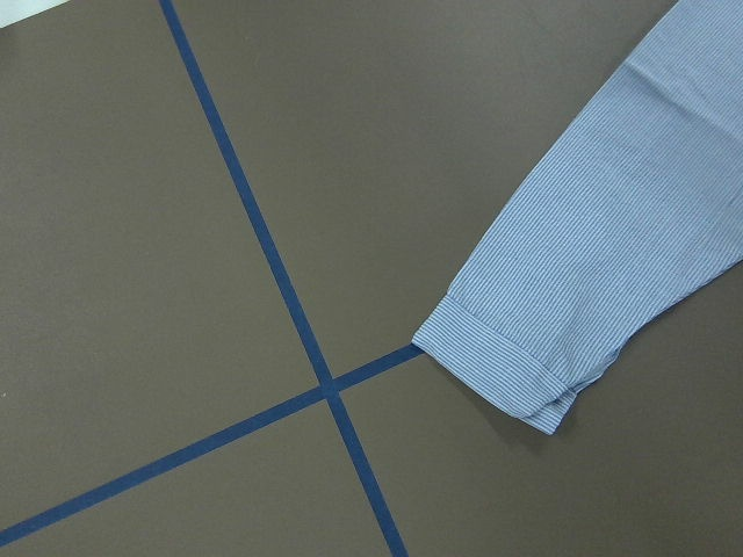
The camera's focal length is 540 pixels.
### Across, is the cuff bigger than 91 millimetres?
no

### What's the span of the cuff along its longest direction? Say it as you would aloud.
one hundred fourteen millimetres

